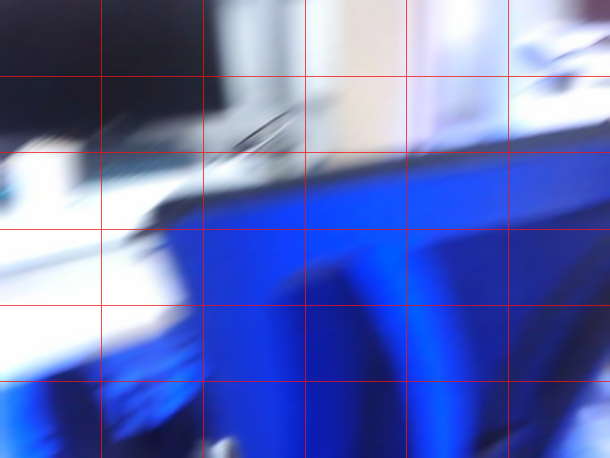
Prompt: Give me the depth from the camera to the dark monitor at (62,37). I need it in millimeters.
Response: 976

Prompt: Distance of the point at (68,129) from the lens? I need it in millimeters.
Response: 1031

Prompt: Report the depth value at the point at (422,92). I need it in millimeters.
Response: 974

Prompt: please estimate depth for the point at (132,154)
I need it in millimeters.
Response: 1130

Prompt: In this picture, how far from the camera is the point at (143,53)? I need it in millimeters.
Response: 1064

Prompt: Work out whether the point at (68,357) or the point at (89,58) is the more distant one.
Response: point at (89,58)

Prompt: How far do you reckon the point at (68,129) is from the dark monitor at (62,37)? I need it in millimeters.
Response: 159

